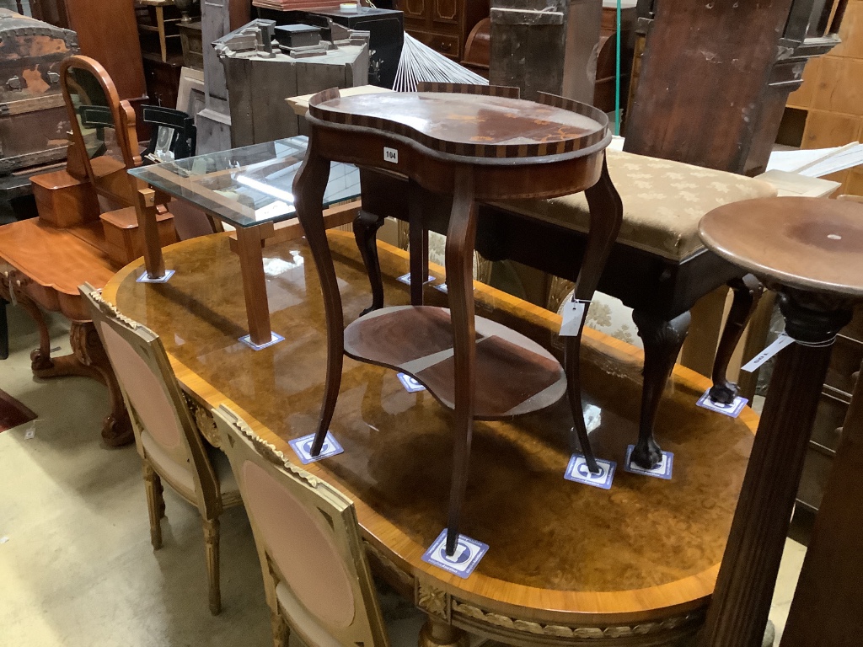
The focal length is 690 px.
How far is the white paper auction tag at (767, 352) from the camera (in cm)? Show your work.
Opposite edges: (743, 370), (788, 336)
Physical size ≈ 6.9 cm
Size in the image = √((788 - 743)² + (370 - 336)²) = 56 px
Depth = focal length · physical size / size in the image = 690 · 6.9 / 56 = 85.0 cm
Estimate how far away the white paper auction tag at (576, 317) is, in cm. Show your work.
Opposite edges: (571, 295), (559, 335)
Physical size ≈ 7.9 cm
Size in the image = √((571 - 559)² + (335 - 295)²) = 42 px
Depth = focal length · physical size / size in the image = 690 · 7.9 / 42 = 129.8 cm
